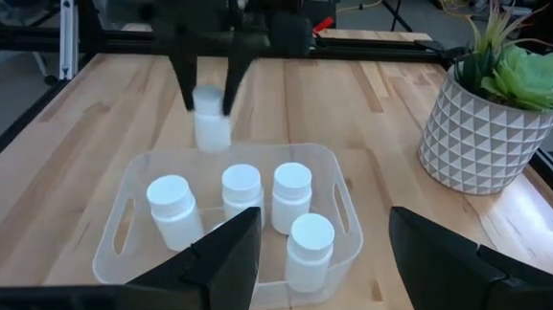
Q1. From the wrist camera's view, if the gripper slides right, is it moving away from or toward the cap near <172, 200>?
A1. away from

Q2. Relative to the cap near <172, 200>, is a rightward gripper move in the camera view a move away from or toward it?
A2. away from

